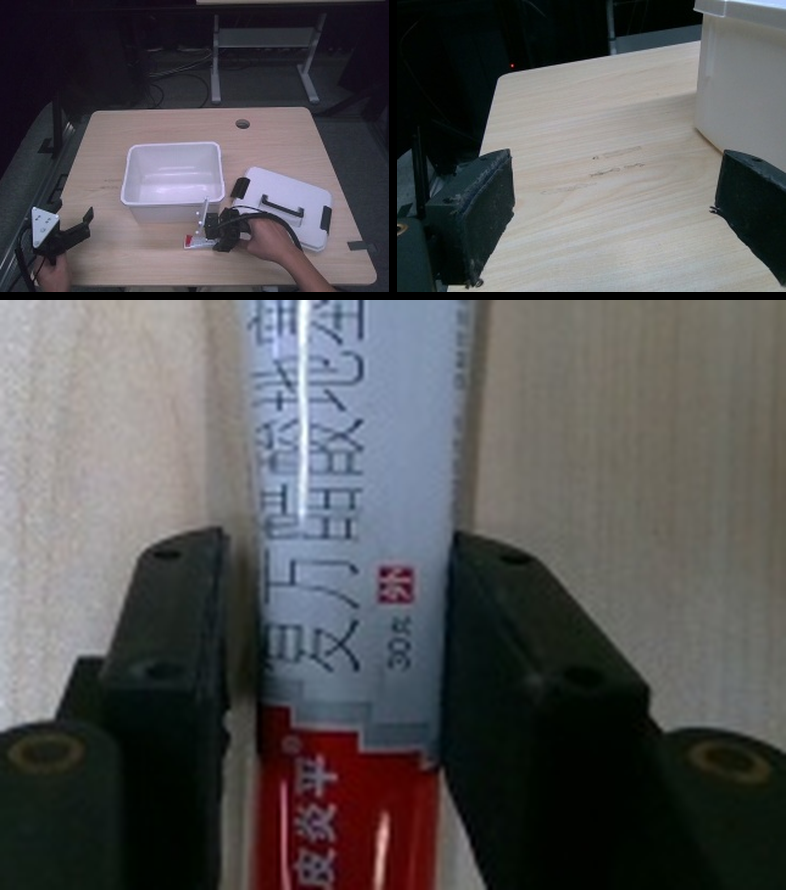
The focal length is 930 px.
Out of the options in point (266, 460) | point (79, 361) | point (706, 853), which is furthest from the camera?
point (79, 361)

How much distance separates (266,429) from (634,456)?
53 mm

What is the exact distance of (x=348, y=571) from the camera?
0.082 metres

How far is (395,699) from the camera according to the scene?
84 mm

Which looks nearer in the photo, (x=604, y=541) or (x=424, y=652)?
(x=424, y=652)

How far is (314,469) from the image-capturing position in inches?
3.17

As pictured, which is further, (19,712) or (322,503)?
(19,712)

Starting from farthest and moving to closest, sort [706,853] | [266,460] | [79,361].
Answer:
[79,361] → [266,460] → [706,853]

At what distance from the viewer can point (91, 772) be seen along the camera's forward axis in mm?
63

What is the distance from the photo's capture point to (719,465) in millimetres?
119

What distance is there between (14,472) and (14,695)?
27 millimetres

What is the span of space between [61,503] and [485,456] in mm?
51

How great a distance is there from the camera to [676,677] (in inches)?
4.81

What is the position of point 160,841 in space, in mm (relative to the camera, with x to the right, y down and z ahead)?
(-18, 19, 71)

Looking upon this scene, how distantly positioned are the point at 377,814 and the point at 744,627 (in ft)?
0.196

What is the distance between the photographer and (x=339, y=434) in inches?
3.15

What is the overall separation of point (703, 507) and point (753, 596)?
0.013 metres

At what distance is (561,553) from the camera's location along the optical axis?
117mm

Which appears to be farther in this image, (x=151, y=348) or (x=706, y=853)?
(x=151, y=348)

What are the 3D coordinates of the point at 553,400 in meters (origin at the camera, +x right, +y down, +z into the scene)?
(0.019, -0.023, 0.115)

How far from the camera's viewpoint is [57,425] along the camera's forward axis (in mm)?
106

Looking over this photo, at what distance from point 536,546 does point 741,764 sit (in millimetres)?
49

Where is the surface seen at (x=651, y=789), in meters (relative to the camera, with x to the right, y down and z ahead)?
(0.018, 0.014, 0.070)
